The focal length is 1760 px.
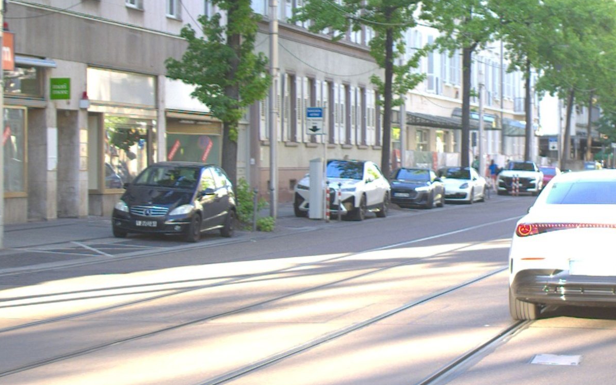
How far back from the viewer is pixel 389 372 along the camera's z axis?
41.8 ft

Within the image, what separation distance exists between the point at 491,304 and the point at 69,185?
23.5 m

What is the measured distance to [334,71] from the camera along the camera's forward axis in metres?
66.5

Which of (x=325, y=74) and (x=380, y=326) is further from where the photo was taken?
(x=325, y=74)

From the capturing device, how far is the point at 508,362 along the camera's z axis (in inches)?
533

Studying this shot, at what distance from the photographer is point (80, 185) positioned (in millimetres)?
43142

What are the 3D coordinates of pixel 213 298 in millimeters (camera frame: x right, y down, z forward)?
(-1076, 1200, 20014)

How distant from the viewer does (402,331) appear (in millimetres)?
15979

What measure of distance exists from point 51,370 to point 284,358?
1875mm

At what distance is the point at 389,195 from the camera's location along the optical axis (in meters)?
51.0

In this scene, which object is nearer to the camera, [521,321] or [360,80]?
[521,321]

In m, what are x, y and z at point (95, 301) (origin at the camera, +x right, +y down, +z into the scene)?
(-2.39, 1.21, 19.77)

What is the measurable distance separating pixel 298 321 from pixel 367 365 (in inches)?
153

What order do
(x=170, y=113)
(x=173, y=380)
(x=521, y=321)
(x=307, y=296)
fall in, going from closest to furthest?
(x=173, y=380), (x=521, y=321), (x=307, y=296), (x=170, y=113)

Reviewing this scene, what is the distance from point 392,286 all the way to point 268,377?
380 inches

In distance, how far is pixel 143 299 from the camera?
19977 millimetres

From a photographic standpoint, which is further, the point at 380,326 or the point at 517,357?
the point at 380,326

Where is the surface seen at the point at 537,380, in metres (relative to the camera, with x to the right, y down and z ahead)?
(1.62, 1.32, 12.45)

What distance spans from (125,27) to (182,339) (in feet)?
99.2

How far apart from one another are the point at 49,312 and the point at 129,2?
91.1 feet

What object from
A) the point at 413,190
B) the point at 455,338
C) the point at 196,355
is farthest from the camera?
the point at 413,190

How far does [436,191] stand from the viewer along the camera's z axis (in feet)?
199

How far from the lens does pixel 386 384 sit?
40.2 feet
